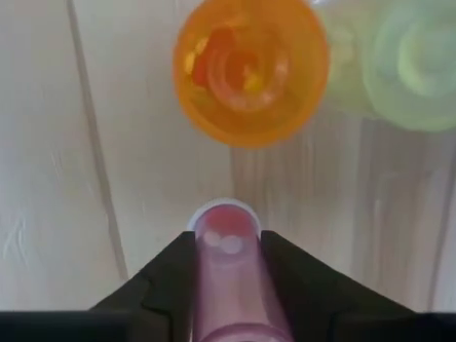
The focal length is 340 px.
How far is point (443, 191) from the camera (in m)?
0.118
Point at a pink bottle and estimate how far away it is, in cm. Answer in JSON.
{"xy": [241, 335], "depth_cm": 6.9}
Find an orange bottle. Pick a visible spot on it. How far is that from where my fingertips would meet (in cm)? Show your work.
Where the fingertips would meet: pixel (229, 243), depth ≈ 10.9 cm
Orange bottle: pixel (251, 58), depth ≈ 4.6 cm
Forward = object depth − fingertip depth = 4.6 − 10.9 = -6.3 cm
Right of the fingertips ≈ -0.3 cm
Down from the fingertips ≈ -3.6 cm
Total distance = √(forward² + right² + down²) = √((-6.3)² + (-0.3)² + (-3.6)²) = 7.3 cm
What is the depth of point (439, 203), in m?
0.120
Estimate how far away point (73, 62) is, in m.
0.103
